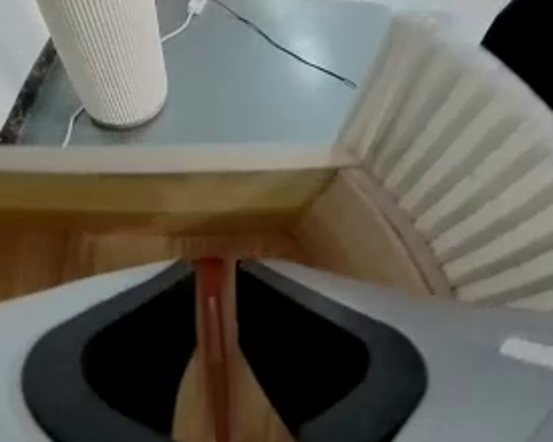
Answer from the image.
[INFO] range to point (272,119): 94 centimetres.
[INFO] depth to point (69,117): 82 centimetres.
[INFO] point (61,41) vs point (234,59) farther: Point (234,59).
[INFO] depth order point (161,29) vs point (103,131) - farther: Point (161,29).
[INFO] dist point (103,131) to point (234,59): 55 centimetres.
